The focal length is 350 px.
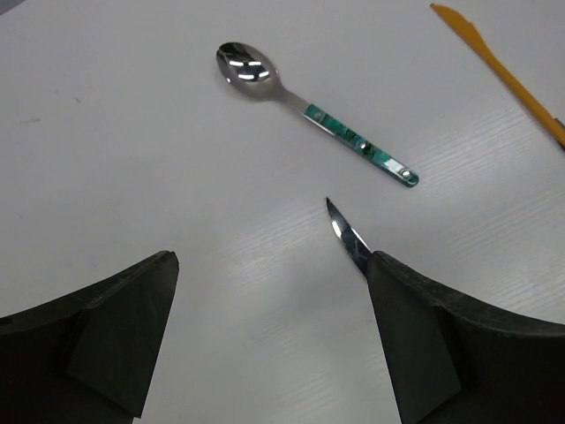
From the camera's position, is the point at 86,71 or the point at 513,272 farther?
the point at 86,71

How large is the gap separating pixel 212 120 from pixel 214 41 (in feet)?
0.258

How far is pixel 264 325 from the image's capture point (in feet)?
1.007

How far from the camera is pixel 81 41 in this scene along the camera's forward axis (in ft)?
1.176

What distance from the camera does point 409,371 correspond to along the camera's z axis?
0.102 m

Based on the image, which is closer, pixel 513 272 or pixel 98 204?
pixel 513 272

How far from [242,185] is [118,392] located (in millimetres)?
235

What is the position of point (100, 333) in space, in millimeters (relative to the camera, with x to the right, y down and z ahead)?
(-48, 30, 88)

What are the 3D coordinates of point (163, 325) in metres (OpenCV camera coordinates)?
(-0.047, 0.042, 0.134)

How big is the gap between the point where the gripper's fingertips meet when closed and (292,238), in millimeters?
159

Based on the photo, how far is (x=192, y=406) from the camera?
312 mm

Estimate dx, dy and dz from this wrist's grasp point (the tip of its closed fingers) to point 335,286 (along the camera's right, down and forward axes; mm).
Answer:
(49, 44, 150)

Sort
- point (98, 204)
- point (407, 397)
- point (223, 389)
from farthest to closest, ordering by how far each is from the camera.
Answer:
1. point (98, 204)
2. point (223, 389)
3. point (407, 397)

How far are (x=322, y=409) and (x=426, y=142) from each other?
9.67 inches

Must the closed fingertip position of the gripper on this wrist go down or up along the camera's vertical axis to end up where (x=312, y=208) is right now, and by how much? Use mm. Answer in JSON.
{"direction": "up", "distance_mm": 23}

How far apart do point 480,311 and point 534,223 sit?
0.253 m

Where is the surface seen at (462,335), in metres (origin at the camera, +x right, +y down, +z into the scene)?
(0.036, 0.024, 0.071)

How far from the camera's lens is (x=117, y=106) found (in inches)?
13.63

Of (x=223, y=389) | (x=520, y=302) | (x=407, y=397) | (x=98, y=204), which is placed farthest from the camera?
(x=98, y=204)

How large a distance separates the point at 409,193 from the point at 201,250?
0.192 m

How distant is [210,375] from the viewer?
311 mm

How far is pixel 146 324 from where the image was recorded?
11.7 cm

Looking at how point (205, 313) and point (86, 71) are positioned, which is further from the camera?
point (86, 71)

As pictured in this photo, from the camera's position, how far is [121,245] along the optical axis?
335 millimetres

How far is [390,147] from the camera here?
30.1 centimetres

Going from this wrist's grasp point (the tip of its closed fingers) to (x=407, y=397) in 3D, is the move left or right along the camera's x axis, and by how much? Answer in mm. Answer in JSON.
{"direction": "right", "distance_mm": 43}

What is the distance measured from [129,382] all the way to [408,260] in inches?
9.50
